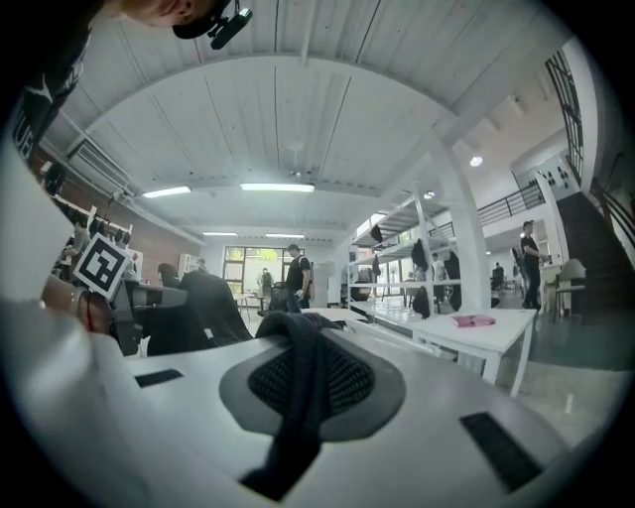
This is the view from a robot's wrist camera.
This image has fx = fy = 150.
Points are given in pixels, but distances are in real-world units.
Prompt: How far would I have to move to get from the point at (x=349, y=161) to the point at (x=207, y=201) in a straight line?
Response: Roughly 3.25 meters.

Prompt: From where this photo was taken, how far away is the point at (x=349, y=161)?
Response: Its depth is about 2.09 meters.

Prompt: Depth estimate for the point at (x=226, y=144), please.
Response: 1.60 meters or so.

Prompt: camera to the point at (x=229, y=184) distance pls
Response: Approximately 2.27 meters.

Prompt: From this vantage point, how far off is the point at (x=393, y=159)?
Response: It's 1.97 meters away.

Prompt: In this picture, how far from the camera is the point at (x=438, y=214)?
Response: It's 1.55 meters away.

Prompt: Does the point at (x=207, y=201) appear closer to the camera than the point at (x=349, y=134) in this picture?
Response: no

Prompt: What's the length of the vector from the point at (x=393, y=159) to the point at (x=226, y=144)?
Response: That's roughly 2.49 meters.

